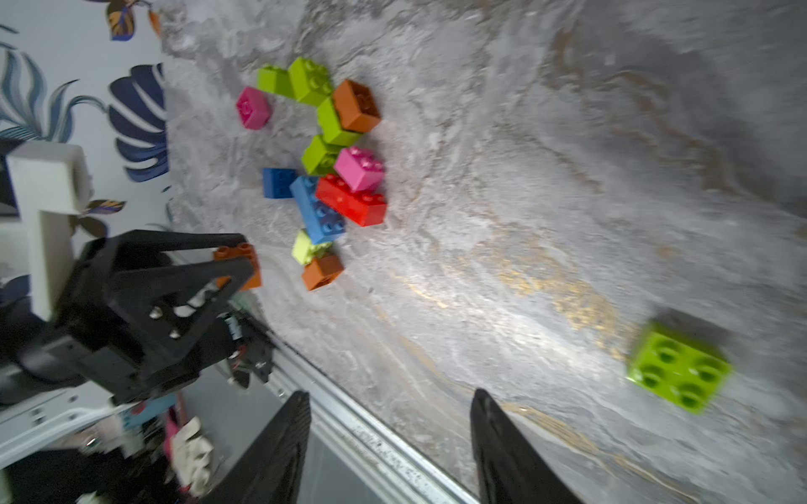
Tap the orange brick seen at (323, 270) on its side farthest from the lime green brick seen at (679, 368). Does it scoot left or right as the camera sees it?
right

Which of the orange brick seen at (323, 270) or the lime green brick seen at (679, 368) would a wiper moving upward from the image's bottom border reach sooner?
the lime green brick

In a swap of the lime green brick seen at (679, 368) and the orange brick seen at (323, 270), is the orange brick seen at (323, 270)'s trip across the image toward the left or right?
right

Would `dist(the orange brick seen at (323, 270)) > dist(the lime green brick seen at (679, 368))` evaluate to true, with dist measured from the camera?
yes

